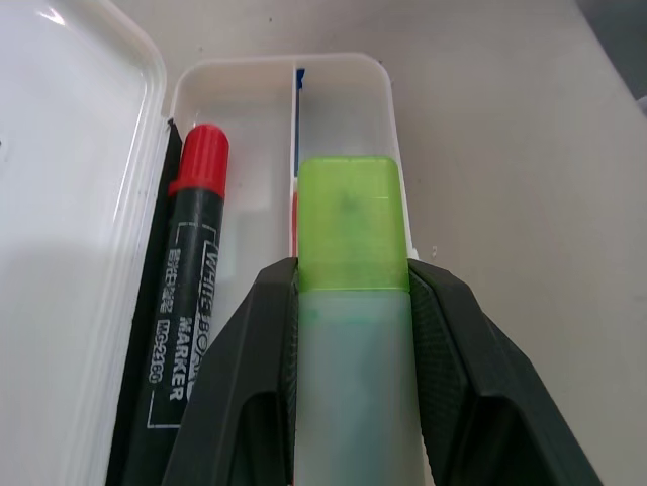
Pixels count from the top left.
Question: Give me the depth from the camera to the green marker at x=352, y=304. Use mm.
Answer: Depth: 89 millimetres.

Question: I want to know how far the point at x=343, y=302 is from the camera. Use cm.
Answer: Looks like 8.9 centimetres.

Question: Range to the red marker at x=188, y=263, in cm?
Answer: Roughly 12.8 centimetres from the viewpoint.

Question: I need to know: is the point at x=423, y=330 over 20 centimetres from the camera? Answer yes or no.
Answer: no

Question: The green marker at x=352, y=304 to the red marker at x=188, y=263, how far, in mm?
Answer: I get 64 millimetres.

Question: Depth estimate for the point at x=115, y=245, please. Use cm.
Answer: I'd say 13.0 centimetres.

